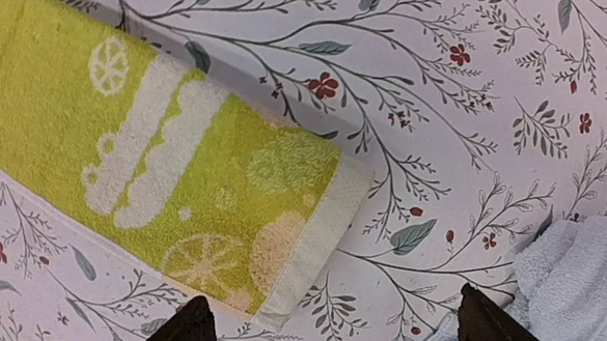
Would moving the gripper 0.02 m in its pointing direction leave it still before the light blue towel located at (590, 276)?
yes
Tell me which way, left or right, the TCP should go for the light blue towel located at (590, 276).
From what I can see, right.
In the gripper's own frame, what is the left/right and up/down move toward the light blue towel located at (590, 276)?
Move the gripper 0.158 m to the right and 0.063 m down.
